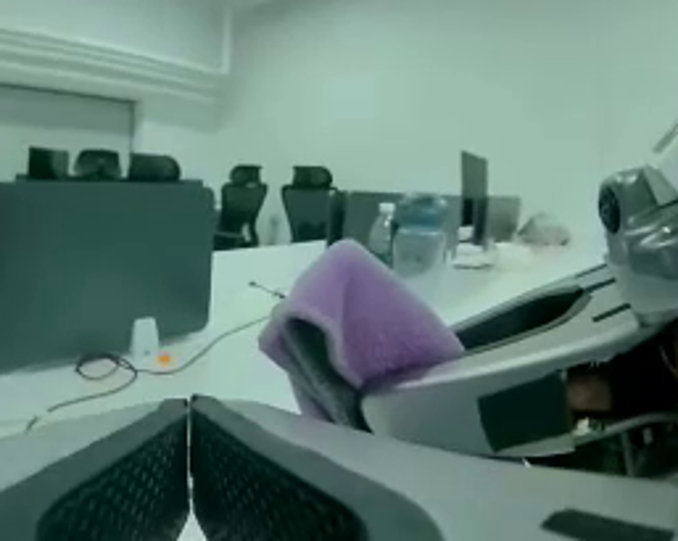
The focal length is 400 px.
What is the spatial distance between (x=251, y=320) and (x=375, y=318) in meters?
0.618

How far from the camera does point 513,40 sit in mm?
2545

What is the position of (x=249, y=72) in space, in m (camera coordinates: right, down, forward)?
(-0.775, -1.924, 3.548)

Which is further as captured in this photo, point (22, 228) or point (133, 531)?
point (22, 228)

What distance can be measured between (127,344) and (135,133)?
348.1 centimetres

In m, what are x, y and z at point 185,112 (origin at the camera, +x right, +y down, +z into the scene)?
(-1.453, -1.587, 3.579)

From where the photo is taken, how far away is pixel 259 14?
337.6 cm

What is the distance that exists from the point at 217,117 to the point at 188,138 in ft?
1.350

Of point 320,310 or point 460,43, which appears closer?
point 320,310

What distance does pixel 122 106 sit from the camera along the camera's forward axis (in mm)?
3191

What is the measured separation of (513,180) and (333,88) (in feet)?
5.136

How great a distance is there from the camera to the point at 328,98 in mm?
3259

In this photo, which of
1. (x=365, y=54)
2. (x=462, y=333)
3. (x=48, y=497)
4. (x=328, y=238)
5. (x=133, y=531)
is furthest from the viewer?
(x=365, y=54)

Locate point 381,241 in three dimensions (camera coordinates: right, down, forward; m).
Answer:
(0.099, -0.067, 0.982)

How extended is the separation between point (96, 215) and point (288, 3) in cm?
365.2

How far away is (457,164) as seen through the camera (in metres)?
2.902

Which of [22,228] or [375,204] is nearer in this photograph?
[22,228]

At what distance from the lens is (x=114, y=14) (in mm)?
2516

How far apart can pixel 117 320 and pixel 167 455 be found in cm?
46.9

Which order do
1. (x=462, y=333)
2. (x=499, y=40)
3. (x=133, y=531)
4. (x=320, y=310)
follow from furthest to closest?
(x=499, y=40), (x=462, y=333), (x=320, y=310), (x=133, y=531)

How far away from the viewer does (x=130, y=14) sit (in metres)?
2.628

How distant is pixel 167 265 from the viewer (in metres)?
0.535

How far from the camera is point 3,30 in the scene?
1784mm
